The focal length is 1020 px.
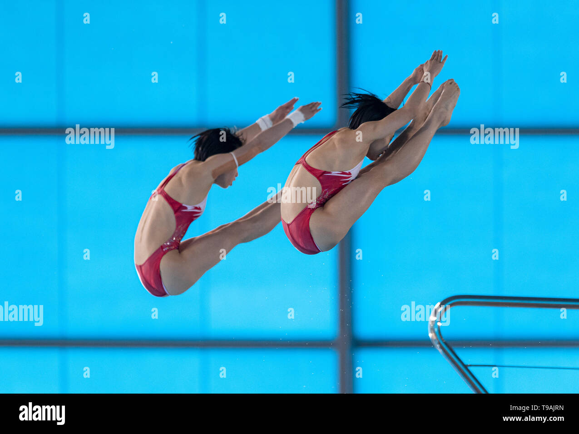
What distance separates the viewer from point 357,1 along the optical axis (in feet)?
25.3

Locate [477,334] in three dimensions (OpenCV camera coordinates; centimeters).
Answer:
(145, 91, 784)

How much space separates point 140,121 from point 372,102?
2521 millimetres

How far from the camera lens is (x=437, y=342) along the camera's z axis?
14.3 feet

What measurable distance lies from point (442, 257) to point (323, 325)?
41.4 inches

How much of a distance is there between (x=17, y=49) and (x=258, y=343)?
9.57ft

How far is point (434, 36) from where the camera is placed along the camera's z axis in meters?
7.71

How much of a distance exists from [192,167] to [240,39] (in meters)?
2.27

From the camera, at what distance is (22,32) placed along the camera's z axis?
7809 mm

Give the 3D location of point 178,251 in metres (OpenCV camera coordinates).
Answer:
(-0.64, 0.20, 5.88)

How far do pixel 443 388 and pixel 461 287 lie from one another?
80 centimetres

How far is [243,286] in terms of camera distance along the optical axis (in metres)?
7.83

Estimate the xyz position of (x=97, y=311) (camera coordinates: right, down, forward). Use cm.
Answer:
(-149, 73, 793)

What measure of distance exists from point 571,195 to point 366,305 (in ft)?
5.80

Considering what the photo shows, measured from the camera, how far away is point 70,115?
7.83 metres

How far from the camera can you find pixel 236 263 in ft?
25.7

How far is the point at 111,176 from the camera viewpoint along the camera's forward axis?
7847 millimetres

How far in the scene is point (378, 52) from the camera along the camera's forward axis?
7.74 m
